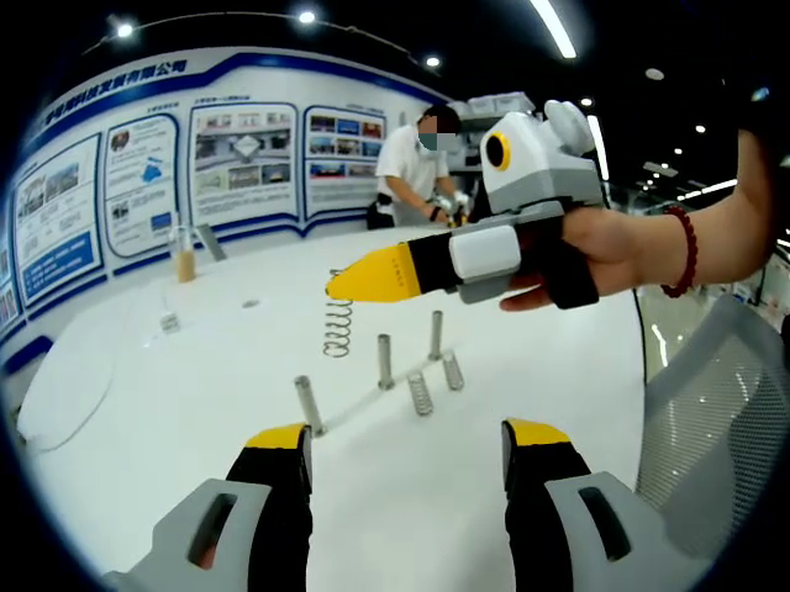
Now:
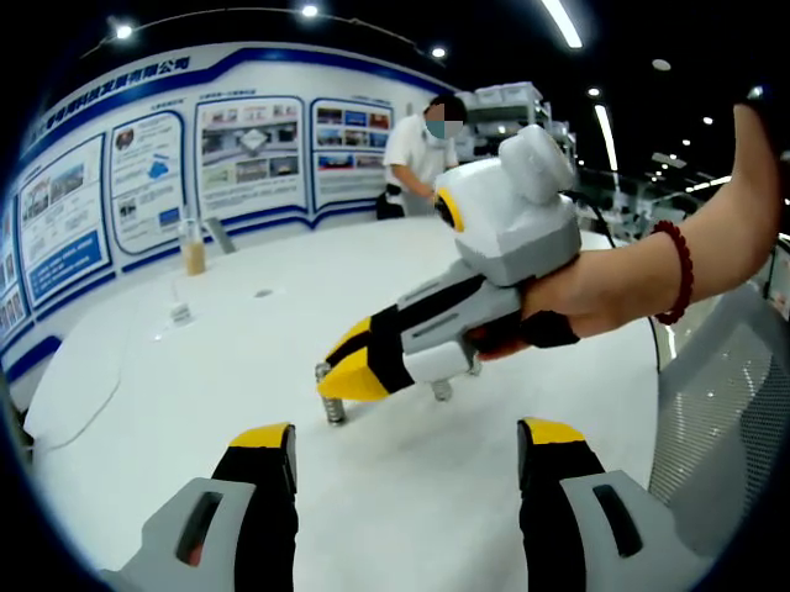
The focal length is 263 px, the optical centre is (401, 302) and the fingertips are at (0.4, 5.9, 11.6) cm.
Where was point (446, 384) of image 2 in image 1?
[428, 400]
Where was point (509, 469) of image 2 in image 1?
[493, 477]
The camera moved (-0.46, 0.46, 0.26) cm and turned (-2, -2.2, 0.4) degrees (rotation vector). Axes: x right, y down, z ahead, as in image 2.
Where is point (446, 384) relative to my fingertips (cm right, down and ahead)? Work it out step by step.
In image 1: (428, 400)
Lens distortion: small
Corrected for the turn = (428, 400) rotated by (2, 2.2, -0.4) degrees = (439, 390)
Disparity in x = 439 - 446 = -7 px, too small to triangulate
Estimated depth: about 22.6 cm
Right of the camera: about 4.1 cm
Down from the camera: about 7.4 cm
From the fingertips = (right, down, depth) - fingertips = (4.1, 7.4, 22.6) - (0.4, 5.9, 11.6) = (3.7, 1.5, 11.0) cm
Between the fingers? no
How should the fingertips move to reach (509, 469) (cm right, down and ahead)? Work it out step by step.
In image 1: (493, 477)
Lens distortion: too large to triangulate
Estimated depth: about 14.7 cm
Right of the camera: about 7.6 cm
Down from the camera: about 11.8 cm
From the fingertips = (right, down, depth) - fingertips = (7.6, 11.8, 14.7) - (0.4, 5.9, 11.6) = (7.2, 5.9, 3.1) cm
Between the fingers? no
